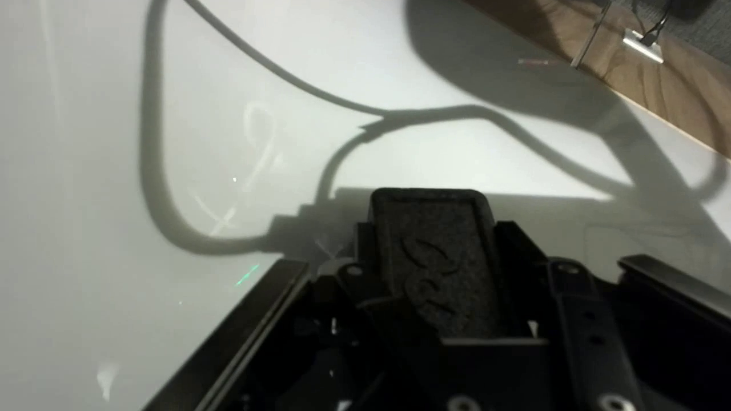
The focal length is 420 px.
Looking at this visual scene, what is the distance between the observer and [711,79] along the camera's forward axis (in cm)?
83.8

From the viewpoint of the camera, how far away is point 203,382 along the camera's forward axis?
81 millimetres

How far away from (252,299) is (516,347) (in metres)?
0.065

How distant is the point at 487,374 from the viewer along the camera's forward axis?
0.087 metres

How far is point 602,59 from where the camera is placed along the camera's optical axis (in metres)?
0.633

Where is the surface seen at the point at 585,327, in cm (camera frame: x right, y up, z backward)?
(4.9, -2.7, -9.3)

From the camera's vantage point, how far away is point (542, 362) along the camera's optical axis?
3.60 inches

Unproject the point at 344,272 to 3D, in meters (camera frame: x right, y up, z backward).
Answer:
(-0.006, -0.020, -0.122)

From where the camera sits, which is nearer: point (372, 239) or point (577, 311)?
point (577, 311)

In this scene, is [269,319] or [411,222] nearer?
[269,319]

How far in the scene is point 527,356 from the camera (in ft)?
0.305

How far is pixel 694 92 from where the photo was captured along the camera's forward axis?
69.9 centimetres

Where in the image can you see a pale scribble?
(260, 148)

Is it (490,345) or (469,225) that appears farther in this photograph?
(469,225)

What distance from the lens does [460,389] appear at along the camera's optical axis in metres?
0.073

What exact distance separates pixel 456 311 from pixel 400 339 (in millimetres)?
53

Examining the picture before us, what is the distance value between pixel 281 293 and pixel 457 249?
0.071 metres

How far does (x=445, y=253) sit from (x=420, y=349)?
6.8cm
